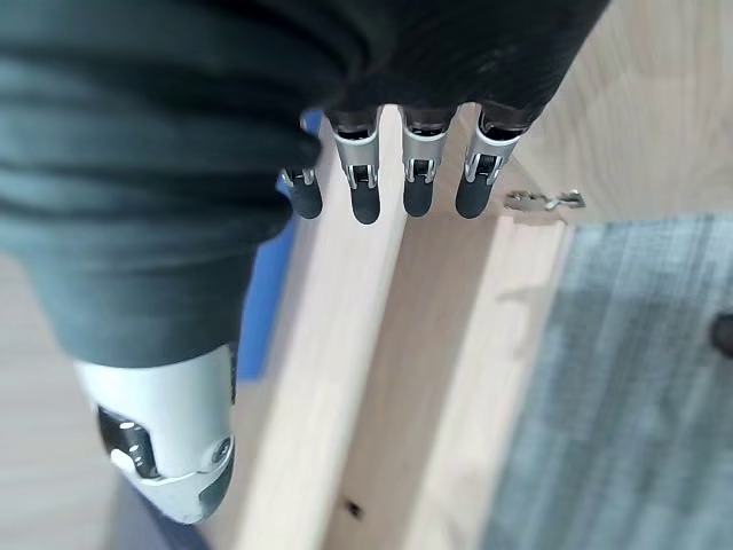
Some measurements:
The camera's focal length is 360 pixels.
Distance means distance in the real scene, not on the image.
the point at [554, 86] / the point at [275, 513] distance: 42.5 cm.
the point at [707, 38] depth from viewpoint: 21.3 cm.
depth reading for the point at [623, 20]: 21.3 cm.
the point at [554, 86] distance from lens: 8.1 cm.
the point at [674, 92] vs the point at [84, 528] closest: The point at [674, 92].
the point at [275, 513] camera range: 37.8 cm.
measured depth of the point at [345, 398]: 34.0 cm.
